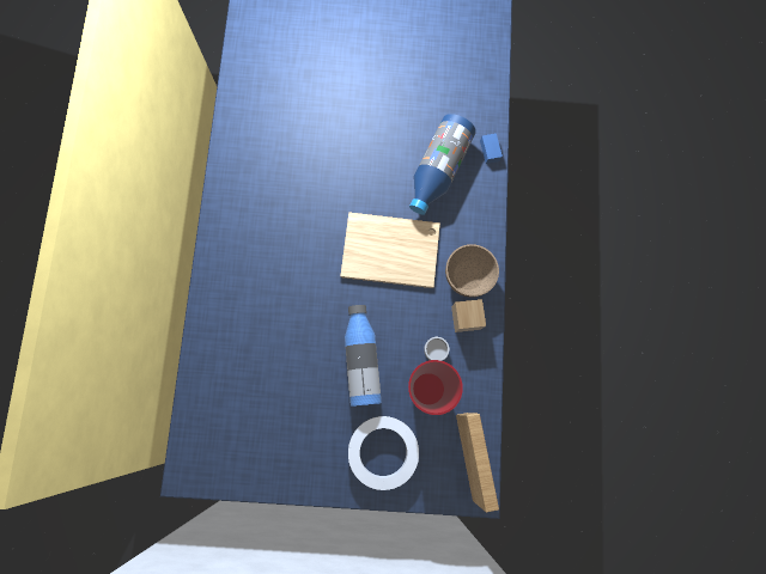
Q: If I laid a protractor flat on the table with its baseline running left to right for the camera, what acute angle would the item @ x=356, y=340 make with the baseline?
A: 84 deg
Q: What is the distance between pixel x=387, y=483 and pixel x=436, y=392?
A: 16.5 centimetres
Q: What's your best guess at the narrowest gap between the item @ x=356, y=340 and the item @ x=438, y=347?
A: 8.1 centimetres
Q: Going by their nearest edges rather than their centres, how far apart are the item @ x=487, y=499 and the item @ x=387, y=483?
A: 7.2 centimetres
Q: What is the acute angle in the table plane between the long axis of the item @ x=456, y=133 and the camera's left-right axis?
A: 64 deg
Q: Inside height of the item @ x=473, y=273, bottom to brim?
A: 4.2 centimetres
